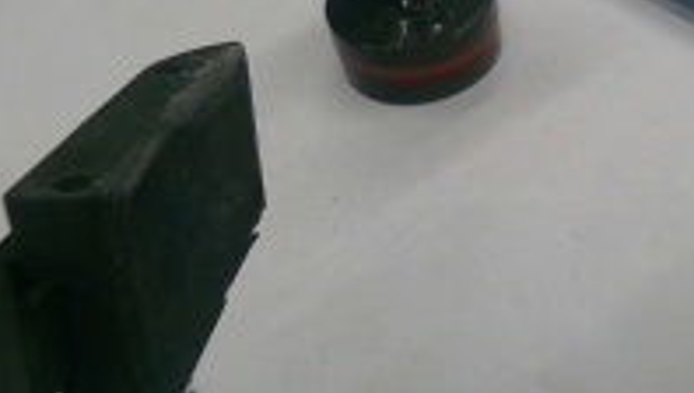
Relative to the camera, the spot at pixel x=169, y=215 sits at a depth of 8.7 cm.
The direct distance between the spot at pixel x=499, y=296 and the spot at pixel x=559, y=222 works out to 2.6 cm.
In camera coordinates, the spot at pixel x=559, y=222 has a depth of 19.1 cm.
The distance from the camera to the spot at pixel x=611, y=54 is 22.4 cm.
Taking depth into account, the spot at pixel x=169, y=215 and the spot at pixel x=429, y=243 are 11.9 cm apart.
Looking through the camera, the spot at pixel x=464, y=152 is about 21.5 cm away.
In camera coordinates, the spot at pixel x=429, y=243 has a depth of 19.9 cm.
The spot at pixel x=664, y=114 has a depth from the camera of 20.4 cm.
